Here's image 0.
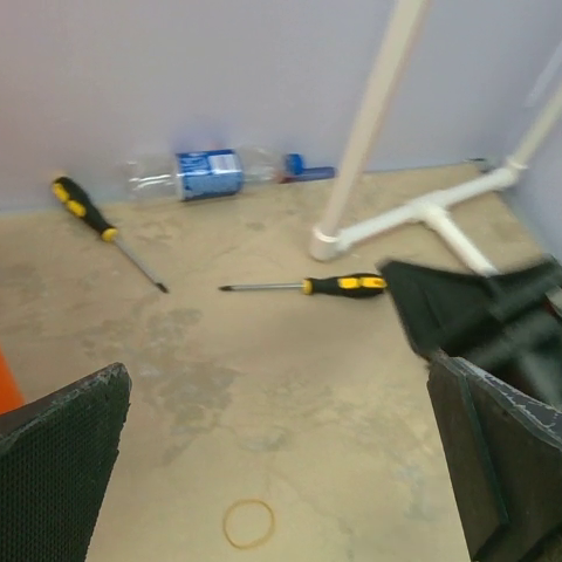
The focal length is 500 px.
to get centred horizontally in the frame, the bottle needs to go right.
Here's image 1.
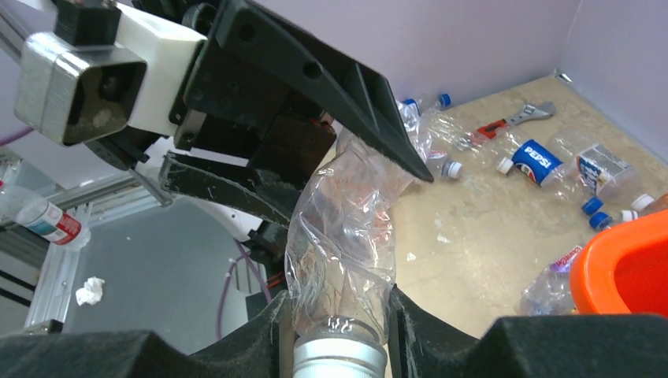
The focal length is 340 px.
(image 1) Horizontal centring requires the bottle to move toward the left.
